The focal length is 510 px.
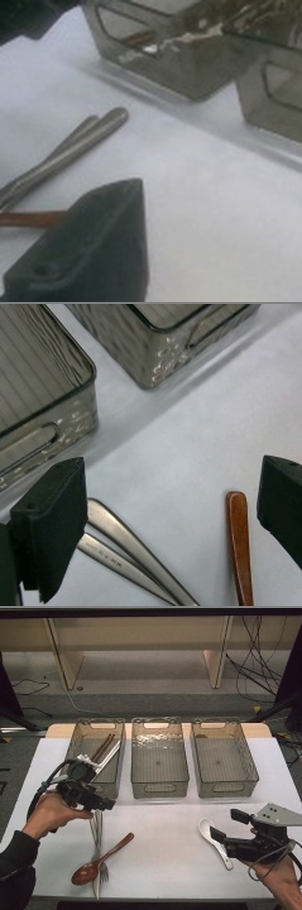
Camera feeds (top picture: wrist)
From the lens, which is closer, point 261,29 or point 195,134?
point 261,29

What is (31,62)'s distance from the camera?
552 mm

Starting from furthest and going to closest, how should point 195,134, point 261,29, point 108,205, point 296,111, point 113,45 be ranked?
1. point 113,45
2. point 195,134
3. point 261,29
4. point 296,111
5. point 108,205

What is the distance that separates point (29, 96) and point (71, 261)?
0.44 meters

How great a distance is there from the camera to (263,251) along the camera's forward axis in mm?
282

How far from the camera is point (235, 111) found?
0.39 metres

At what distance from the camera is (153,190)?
350mm

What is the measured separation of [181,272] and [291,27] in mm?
212

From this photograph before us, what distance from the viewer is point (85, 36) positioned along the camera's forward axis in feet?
1.86

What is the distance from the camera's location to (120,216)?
8.6cm

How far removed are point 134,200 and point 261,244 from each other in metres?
0.21

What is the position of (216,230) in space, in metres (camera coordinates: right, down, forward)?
(0.040, 0.048, 0.305)

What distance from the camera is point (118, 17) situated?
0.44m

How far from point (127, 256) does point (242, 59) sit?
265 mm

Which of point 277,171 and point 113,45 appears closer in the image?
point 277,171

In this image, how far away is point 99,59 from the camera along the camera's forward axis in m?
0.52

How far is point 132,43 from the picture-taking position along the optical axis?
0.44 meters

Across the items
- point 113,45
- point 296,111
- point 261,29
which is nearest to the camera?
point 296,111

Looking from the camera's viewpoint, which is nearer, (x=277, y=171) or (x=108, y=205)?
(x=108, y=205)

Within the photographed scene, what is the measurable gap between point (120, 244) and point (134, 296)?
12mm

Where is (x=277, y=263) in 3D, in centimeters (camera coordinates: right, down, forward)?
(7.0, 6.2, 27.3)

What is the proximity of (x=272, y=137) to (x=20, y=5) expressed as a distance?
0.18 m

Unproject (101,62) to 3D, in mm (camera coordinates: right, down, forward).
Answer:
(-44, -85, 515)
